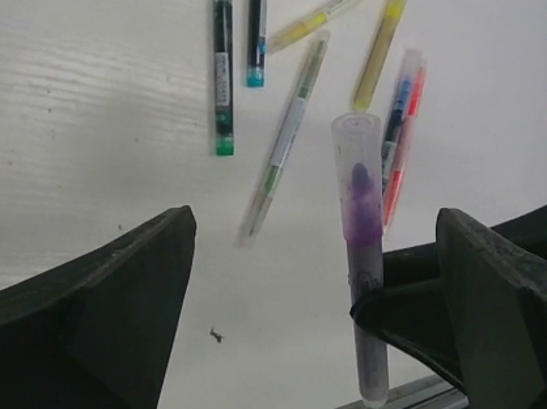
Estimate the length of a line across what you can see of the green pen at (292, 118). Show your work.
True size ≈ 14.9 cm
Endpoints: (247, 240), (324, 32)
Size in pixels = √((324 - 247)² + (240 - 32)²) = 222 px
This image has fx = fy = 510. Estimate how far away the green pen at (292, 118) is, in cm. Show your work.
Distance = focal length × true size / size in pixels = 510 × 14.9 / 222 = 34.2 cm
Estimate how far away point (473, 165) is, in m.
0.519
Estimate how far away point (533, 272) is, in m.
0.095
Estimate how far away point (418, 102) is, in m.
0.435
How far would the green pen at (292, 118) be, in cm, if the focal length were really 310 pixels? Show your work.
Distance = focal length × true size / size in pixels = 310 × 14.9 / 222 = 20.8 cm
